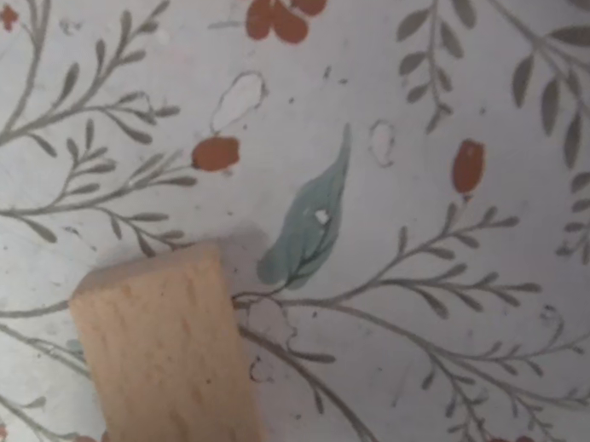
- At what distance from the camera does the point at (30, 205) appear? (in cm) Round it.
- 11cm
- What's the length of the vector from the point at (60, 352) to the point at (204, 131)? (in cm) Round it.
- 5cm
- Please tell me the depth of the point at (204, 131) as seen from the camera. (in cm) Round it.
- 11cm
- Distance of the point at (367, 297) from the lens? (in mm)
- 124mm
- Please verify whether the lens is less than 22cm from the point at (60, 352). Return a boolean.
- true
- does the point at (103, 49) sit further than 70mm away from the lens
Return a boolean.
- true
